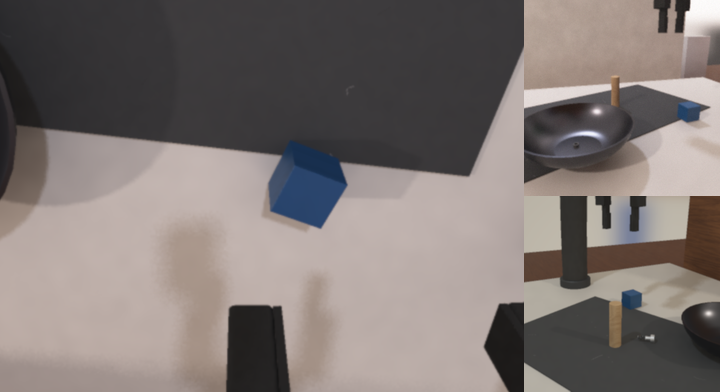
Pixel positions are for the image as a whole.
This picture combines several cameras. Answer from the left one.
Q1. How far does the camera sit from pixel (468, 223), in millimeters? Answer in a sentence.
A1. Relative to the camera, pixel (468, 223) sits at a depth of 346 mm.

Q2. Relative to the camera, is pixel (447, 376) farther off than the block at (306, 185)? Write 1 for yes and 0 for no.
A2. 1

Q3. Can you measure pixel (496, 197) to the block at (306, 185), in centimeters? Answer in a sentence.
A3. The direct distance between pixel (496, 197) and the block at (306, 185) works out to 14.9 cm.

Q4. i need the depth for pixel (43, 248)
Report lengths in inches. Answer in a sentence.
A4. From where the picture was taken, pixel (43, 248) is about 13.8 in away.

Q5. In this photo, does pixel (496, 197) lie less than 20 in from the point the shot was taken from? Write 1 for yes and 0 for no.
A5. 1

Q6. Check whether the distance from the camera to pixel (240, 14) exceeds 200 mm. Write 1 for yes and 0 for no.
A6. 1

